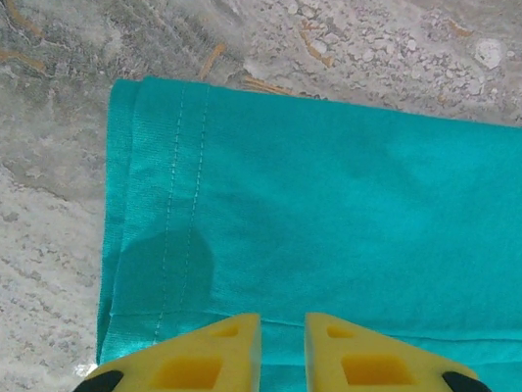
Operator: The gripper should point straight at the teal cloth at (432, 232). How far must it move in each in-plane direction?
Robot: 5.1 cm right; 0.2 cm up
Operator: How far must I push the gripper forward so the fingertips line up with the teal cloth?
Robot: approximately 4.3 cm
